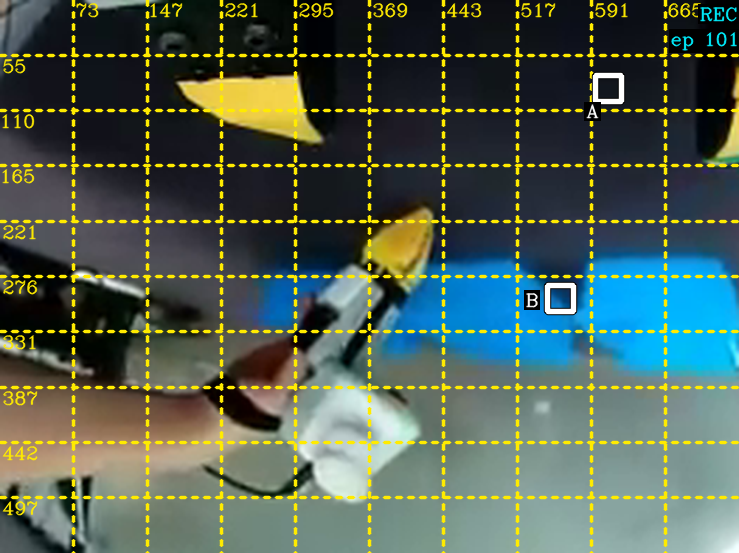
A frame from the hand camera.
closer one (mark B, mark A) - mark A
